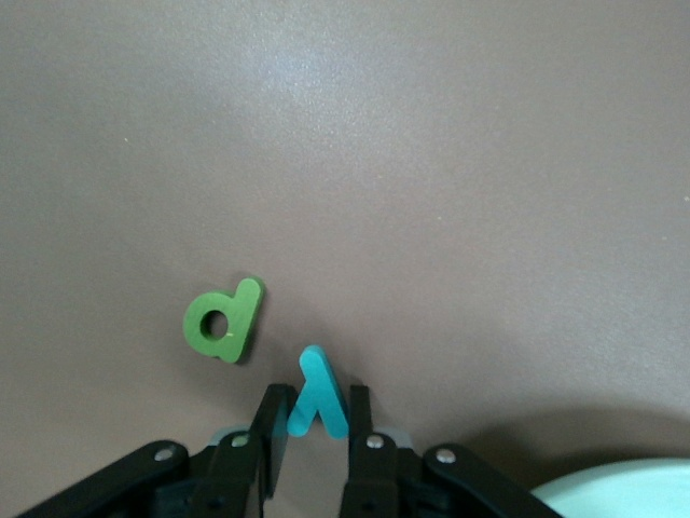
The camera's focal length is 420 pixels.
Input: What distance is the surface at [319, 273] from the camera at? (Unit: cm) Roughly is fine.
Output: 16
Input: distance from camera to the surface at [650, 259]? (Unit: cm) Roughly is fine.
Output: 15
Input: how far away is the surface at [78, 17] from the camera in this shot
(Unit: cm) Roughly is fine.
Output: 16
